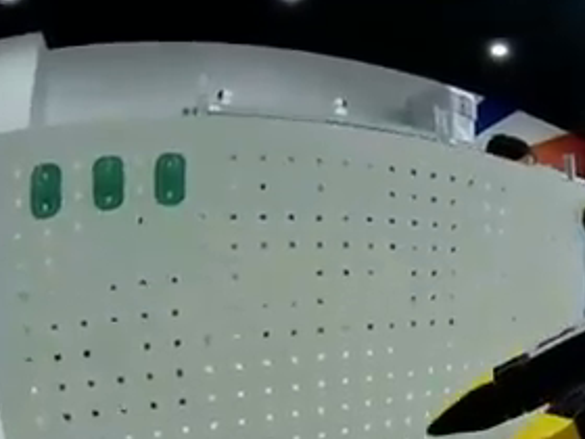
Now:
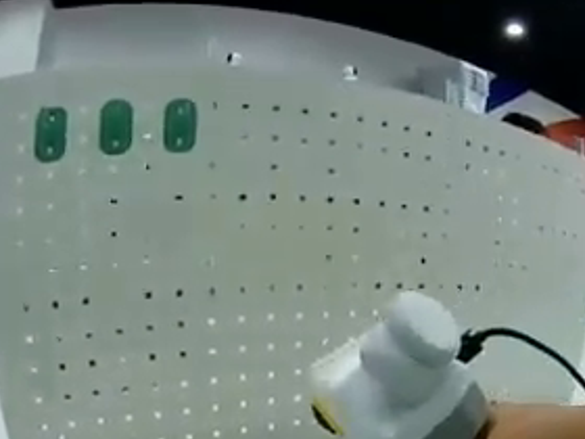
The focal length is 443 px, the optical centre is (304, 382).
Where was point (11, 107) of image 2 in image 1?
[7, 163]
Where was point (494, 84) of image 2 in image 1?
[481, 107]
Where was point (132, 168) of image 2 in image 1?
[126, 222]
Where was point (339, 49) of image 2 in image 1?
[329, 79]
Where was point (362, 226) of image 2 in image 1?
[352, 269]
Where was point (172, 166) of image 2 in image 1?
[164, 218]
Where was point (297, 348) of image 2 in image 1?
[294, 390]
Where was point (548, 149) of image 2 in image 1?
[535, 176]
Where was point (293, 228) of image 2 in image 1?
[285, 275]
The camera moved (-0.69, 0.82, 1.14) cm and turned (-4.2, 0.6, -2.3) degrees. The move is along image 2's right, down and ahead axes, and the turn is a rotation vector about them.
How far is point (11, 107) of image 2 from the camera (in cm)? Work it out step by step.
Match in image 1: (7, 163)
Lens distortion: too large to triangulate
Depth by eye ≈ 23.5 cm
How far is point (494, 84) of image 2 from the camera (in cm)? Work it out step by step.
Match in image 1: (481, 107)
Lens distortion: too large to triangulate
Depth by eye ≈ 297.7 cm
